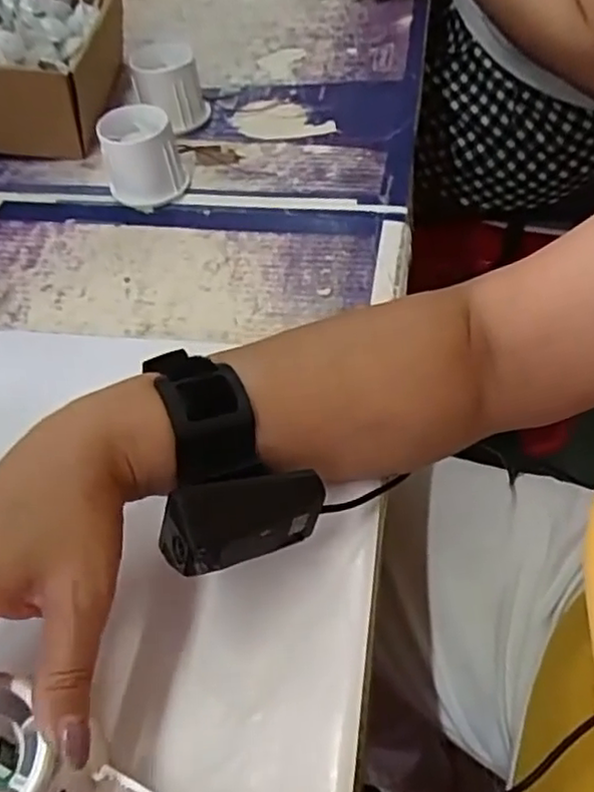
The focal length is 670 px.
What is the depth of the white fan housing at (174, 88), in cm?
54.7
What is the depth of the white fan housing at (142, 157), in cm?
49.1
